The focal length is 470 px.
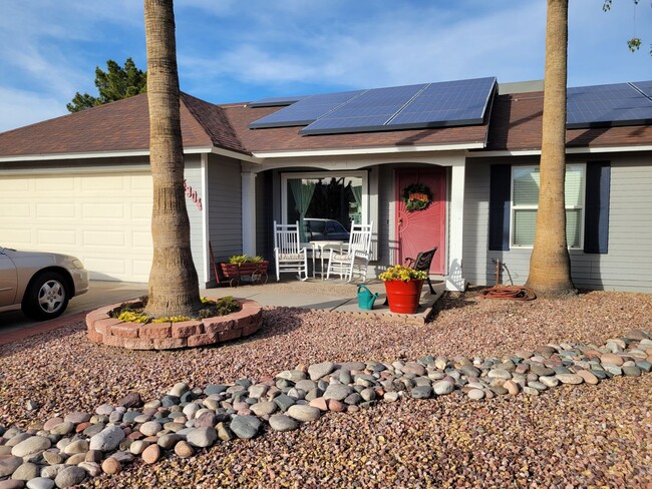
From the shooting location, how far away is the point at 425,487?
92.4 inches

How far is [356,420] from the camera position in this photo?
123 inches

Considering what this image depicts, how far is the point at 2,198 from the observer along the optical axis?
9.45 m

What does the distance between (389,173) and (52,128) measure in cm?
733

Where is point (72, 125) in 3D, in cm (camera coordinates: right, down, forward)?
(-547, -257, 1005)

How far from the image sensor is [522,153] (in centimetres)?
786

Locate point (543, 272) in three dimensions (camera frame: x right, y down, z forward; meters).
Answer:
(3.35, 0.43, 7.19)

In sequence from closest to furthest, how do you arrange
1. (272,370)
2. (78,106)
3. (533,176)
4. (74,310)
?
(272,370), (74,310), (533,176), (78,106)

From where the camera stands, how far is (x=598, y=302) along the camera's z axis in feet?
22.6

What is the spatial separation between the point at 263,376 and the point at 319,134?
5.94 meters

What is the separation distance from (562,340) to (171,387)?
3992 mm

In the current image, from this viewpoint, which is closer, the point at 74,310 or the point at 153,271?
the point at 153,271

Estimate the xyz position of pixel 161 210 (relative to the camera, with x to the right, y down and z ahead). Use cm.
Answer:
(-168, -34, 477)

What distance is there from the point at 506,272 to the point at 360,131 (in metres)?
3.71

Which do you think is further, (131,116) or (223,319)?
(131,116)

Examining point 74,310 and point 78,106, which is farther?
point 78,106

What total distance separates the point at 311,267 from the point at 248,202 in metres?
2.00

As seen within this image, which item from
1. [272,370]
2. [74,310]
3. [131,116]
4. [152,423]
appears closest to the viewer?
[152,423]

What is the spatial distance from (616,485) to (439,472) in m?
0.88

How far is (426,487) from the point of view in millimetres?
2346

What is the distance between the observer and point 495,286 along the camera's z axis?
797cm

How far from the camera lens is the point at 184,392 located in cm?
358

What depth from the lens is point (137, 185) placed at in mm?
8586
